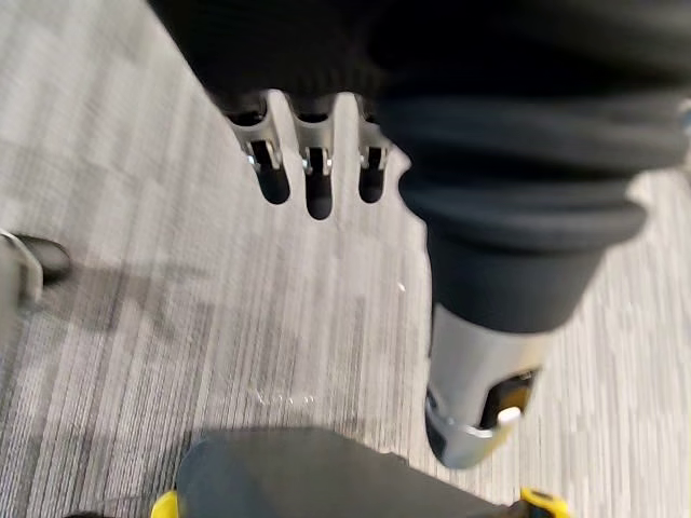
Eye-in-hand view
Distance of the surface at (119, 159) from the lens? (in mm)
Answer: 503 mm.
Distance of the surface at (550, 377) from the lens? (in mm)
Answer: 1052 mm.
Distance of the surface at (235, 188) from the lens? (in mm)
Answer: 586 mm.
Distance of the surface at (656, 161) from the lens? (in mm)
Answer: 89 mm.
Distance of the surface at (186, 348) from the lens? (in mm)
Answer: 518 mm.
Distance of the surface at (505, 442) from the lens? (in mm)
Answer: 886 mm.
